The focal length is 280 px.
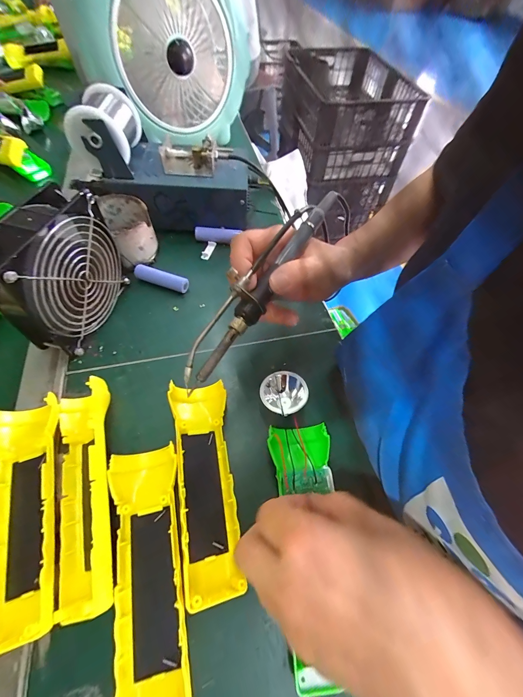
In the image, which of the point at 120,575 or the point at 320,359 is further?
the point at 320,359

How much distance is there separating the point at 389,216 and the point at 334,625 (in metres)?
0.33

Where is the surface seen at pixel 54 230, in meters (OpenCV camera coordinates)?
(-0.166, -0.095, 0.225)

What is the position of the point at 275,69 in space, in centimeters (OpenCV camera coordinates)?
(9.8, -200.1, 201.2)

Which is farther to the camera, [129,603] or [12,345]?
[12,345]

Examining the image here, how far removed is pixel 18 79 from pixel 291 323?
821 mm

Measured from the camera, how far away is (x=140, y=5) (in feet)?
1.44

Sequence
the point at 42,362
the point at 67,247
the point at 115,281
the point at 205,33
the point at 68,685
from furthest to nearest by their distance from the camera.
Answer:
the point at 205,33 → the point at 115,281 → the point at 42,362 → the point at 67,247 → the point at 68,685

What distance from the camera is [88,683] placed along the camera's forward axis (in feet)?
0.58

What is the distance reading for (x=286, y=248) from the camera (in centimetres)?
23.7

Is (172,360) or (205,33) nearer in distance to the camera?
(172,360)

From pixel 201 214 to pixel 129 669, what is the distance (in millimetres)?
441

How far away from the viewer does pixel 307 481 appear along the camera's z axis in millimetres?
223

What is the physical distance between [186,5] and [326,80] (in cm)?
125.0

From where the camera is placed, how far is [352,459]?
10.20 inches

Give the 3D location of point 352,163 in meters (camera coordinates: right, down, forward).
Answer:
(0.364, -0.744, 1.128)

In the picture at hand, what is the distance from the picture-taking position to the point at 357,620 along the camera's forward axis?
11.5cm

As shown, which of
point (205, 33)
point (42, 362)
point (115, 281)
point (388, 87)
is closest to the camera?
point (42, 362)

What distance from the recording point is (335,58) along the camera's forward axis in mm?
1324

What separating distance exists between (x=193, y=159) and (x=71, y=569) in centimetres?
44.2

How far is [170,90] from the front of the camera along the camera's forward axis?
0.47 m

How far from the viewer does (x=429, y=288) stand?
16.6 cm

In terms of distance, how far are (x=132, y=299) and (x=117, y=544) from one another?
247mm
